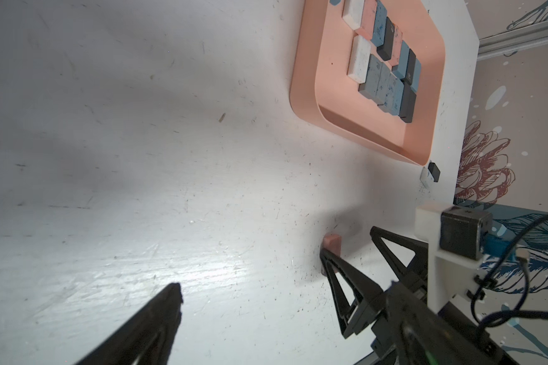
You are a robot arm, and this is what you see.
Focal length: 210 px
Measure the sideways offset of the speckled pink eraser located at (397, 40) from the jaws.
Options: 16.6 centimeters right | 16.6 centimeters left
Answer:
16.6 centimeters right
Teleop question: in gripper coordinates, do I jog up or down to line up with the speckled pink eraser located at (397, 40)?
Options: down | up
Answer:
up
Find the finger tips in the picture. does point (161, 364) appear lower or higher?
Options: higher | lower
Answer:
lower
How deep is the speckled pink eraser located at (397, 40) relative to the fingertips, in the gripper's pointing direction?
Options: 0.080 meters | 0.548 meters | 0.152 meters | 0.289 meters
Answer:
0.289 meters
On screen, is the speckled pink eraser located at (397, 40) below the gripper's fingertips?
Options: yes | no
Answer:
no
